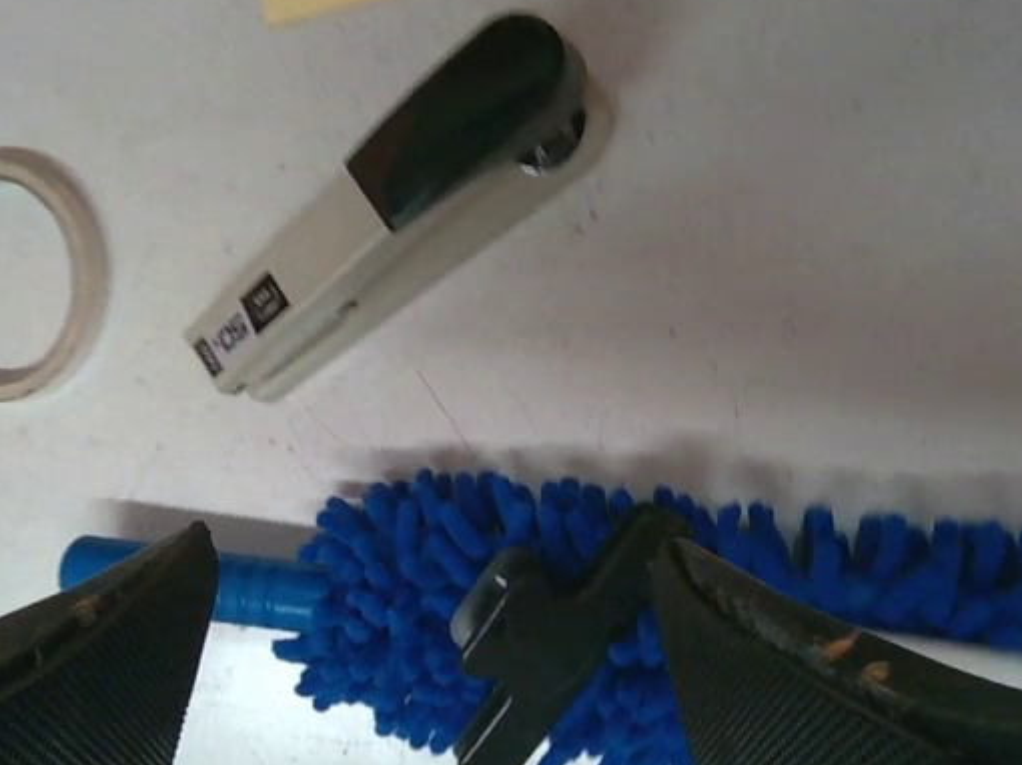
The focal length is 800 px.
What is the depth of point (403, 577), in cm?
24.8
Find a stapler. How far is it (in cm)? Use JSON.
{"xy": [505, 125], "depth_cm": 20.0}
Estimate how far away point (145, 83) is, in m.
0.285
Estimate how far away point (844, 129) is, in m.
0.233
